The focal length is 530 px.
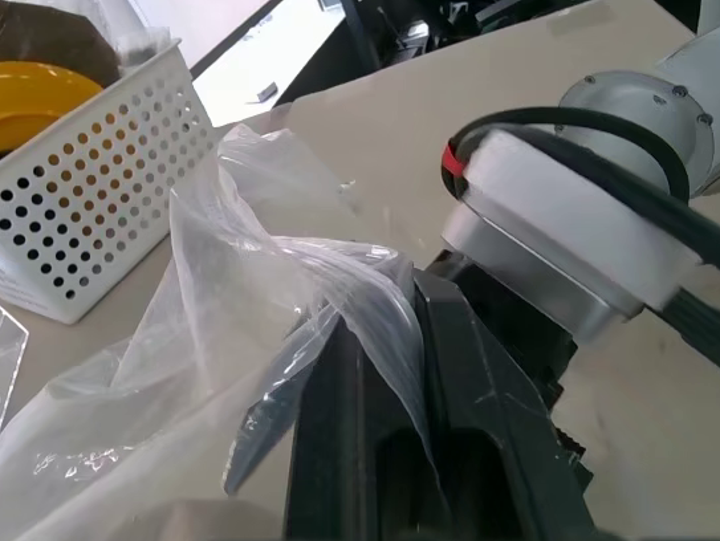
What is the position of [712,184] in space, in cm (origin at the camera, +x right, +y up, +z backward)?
(13.2, 3.2, -19.6)

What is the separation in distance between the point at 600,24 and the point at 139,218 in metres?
0.477

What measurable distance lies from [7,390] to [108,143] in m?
0.223

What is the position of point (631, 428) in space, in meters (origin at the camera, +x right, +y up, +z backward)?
(0.111, -0.065, -0.215)

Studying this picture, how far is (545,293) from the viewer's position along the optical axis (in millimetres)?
126

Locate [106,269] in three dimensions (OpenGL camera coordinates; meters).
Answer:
(-0.229, 0.001, -0.470)

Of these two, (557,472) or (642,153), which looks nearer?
(557,472)

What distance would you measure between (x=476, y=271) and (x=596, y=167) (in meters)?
0.039

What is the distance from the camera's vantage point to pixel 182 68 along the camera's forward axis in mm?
511

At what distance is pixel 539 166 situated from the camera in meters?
0.124

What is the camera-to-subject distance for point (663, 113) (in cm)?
17.2

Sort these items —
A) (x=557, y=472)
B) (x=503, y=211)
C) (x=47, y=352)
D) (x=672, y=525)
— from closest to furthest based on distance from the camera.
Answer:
1. (x=557, y=472)
2. (x=503, y=211)
3. (x=672, y=525)
4. (x=47, y=352)

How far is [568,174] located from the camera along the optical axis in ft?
0.400

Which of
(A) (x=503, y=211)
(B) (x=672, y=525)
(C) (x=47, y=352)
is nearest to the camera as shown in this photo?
(A) (x=503, y=211)

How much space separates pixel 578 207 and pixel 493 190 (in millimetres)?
20

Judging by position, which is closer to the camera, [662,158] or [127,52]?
[662,158]

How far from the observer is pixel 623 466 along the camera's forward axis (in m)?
0.206

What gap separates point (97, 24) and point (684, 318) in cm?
56.6

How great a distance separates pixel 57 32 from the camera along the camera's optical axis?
477 millimetres

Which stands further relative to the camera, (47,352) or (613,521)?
(47,352)

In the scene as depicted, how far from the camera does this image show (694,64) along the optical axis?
19.0 cm

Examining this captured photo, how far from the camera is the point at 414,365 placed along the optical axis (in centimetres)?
7.1

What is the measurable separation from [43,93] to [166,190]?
0.135 meters
